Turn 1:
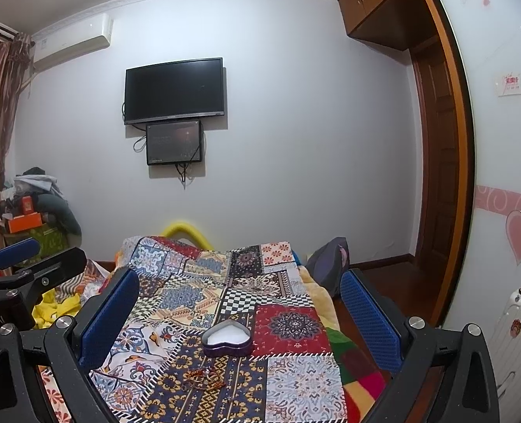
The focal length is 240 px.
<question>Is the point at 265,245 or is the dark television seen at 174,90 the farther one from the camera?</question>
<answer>The dark television seen at 174,90.</answer>
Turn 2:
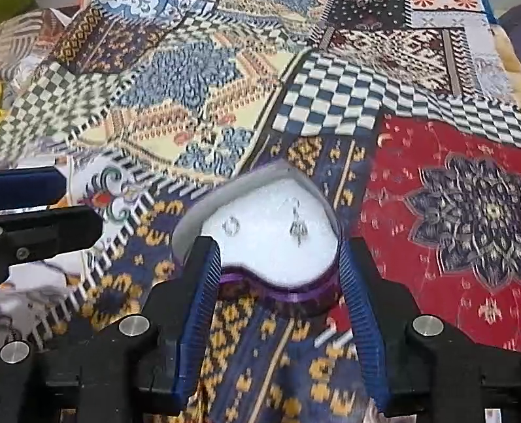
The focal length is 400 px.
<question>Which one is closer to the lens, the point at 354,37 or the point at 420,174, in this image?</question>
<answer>The point at 420,174.</answer>
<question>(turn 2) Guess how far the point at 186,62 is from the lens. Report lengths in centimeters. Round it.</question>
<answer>Around 39 cm.</answer>
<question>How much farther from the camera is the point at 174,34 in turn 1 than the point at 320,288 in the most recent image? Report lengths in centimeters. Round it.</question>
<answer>118 cm.</answer>
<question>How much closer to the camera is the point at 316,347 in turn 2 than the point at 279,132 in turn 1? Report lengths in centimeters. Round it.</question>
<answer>143 cm.</answer>
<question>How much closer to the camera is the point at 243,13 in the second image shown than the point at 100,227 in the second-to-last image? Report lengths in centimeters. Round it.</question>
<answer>103 cm.</answer>
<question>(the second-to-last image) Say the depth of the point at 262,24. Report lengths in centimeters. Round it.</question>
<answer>Around 146 cm.</answer>
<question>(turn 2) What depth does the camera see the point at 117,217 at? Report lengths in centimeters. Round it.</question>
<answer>Around 29 cm.</answer>
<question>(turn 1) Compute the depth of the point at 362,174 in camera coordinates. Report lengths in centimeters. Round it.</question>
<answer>Around 178 cm.</answer>
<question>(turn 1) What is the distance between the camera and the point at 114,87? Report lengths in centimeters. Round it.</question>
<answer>Around 140 cm.</answer>
